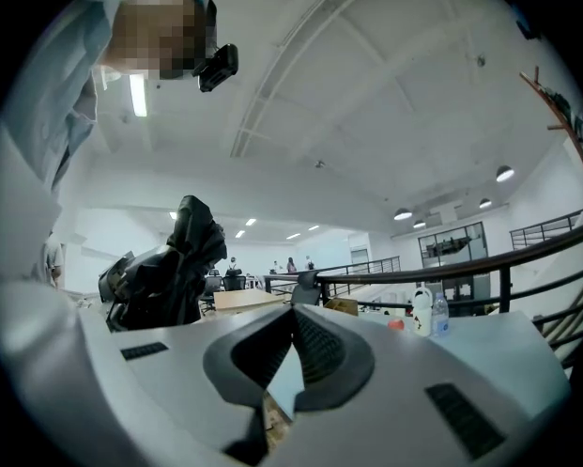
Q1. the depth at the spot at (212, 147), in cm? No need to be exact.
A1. 239 centimeters, roughly.

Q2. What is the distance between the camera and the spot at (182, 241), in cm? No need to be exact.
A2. Approximately 17 centimeters.

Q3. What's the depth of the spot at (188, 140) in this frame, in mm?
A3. It's about 2070 millimeters away.

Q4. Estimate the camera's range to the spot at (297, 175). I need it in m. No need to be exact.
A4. 3.31 meters, roughly.

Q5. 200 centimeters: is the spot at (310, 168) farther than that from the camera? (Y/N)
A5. Y

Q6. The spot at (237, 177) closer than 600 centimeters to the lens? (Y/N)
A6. Y

